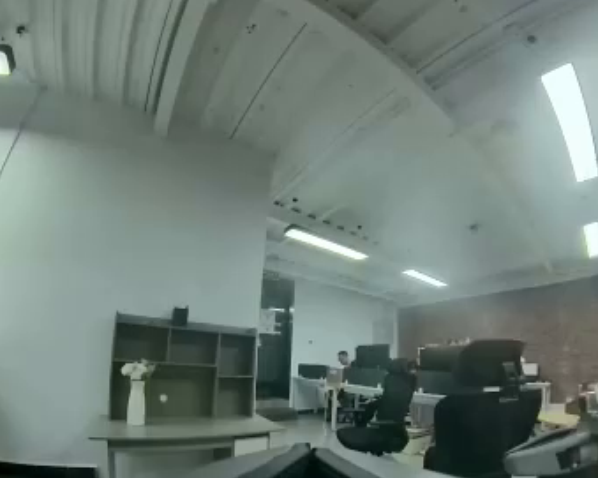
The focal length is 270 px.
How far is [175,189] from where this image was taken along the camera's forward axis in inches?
77.14

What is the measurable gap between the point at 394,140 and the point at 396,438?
8.676 feet

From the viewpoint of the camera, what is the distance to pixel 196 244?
6.218 ft

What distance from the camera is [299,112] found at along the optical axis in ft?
7.28

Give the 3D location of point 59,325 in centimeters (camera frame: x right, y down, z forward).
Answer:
(-144.3, 41.0, 122.1)

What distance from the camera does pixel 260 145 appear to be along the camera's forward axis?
257.7cm

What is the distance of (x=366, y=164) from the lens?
2.77 meters

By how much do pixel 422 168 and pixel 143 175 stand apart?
2.53 meters

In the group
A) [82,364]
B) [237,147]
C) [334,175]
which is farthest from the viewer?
[334,175]

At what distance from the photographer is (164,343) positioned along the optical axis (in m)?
1.48

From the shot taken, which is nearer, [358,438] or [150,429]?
[150,429]

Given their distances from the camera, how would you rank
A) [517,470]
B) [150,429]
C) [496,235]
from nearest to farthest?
[517,470]
[150,429]
[496,235]

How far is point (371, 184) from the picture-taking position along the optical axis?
119.29 inches

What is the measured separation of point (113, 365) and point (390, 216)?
3.44 metres

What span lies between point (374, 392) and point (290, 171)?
113.54 inches

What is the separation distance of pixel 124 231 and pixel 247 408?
1.48 metres

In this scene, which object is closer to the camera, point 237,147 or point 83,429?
point 83,429

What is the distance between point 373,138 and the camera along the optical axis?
8.045 feet

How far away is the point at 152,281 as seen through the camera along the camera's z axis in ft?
5.34

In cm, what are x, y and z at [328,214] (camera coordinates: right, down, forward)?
(40.1, -34.0, 366.7)

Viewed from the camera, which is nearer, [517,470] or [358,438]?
[517,470]

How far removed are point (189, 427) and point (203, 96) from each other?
2321 mm

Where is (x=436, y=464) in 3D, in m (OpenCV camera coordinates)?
(0.525, 0.802, 0.671)
